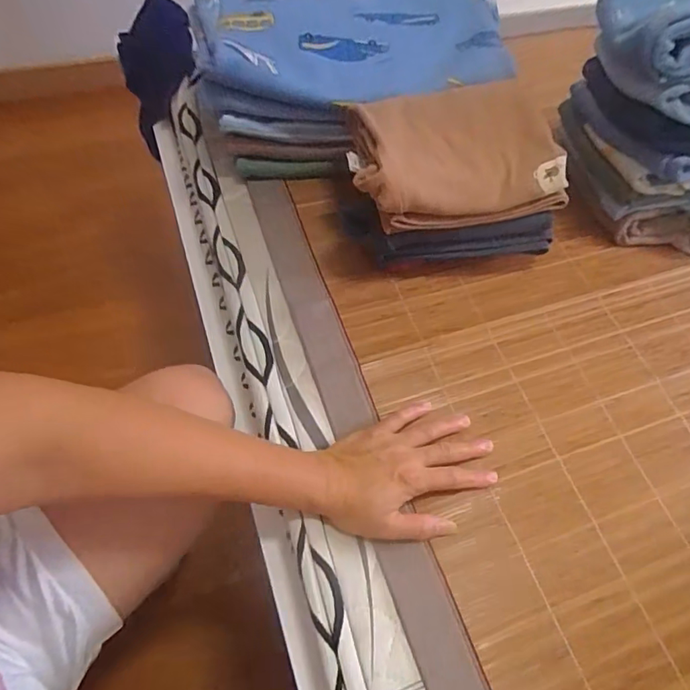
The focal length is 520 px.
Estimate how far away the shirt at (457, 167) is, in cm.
55.0
